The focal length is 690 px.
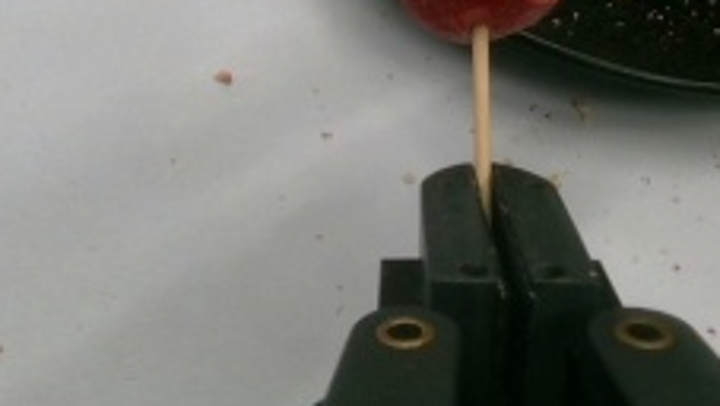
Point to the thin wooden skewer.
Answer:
(477, 103)

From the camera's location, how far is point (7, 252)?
14.8 centimetres

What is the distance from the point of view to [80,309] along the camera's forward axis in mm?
142

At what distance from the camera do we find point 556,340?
7.6 centimetres

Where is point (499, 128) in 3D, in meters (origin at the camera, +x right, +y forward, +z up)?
(0.038, 0.181, 0.020)

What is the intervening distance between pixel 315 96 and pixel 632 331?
125 millimetres

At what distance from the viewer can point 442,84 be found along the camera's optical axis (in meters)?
0.188

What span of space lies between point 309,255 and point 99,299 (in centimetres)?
4.3

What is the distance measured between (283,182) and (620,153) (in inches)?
3.51

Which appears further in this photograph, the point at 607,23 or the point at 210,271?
the point at 607,23

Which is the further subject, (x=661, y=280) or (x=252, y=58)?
(x=252, y=58)

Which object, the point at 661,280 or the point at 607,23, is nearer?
the point at 661,280

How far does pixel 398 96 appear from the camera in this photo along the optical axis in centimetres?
18.4

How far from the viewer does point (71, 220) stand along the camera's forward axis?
0.154 meters

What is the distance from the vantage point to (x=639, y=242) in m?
0.163

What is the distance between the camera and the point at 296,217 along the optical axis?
159 millimetres

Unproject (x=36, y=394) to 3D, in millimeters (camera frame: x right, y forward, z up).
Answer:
(-59, 131, -35)
